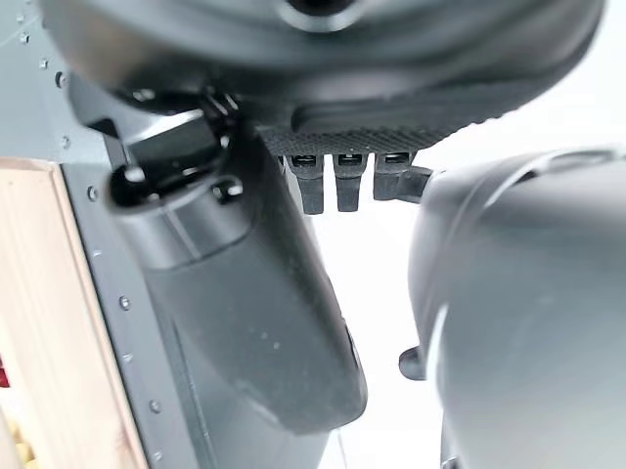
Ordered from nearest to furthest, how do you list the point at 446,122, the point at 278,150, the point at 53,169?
the point at 446,122 < the point at 278,150 < the point at 53,169

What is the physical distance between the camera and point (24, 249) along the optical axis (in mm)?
233

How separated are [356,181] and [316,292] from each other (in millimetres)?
90

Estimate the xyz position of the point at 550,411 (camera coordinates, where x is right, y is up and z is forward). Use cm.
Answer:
(4.4, -3.1, 5.4)

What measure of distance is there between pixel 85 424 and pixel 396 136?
1.047 feet

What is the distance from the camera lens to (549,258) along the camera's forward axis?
64mm

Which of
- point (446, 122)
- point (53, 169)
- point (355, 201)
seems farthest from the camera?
point (53, 169)

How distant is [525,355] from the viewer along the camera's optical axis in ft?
0.192

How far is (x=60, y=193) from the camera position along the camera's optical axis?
0.758 ft

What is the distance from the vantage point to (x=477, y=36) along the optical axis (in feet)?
0.131

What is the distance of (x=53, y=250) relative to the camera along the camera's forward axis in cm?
23.7

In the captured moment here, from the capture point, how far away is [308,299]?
67mm

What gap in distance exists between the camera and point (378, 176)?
14.2cm

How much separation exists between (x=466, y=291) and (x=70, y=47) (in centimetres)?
9.0

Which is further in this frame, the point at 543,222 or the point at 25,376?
the point at 25,376

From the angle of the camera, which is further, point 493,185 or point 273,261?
point 493,185

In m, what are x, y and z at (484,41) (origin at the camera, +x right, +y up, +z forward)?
(0.024, 0.028, 0.041)

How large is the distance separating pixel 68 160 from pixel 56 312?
4.77 inches

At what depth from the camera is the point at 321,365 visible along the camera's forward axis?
7.7 centimetres

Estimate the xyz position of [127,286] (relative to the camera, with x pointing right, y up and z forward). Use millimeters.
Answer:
(-156, -36, 253)

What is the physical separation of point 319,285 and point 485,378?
1.60 inches

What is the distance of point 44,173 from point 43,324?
11.9 cm

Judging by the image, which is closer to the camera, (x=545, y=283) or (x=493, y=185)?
(x=545, y=283)
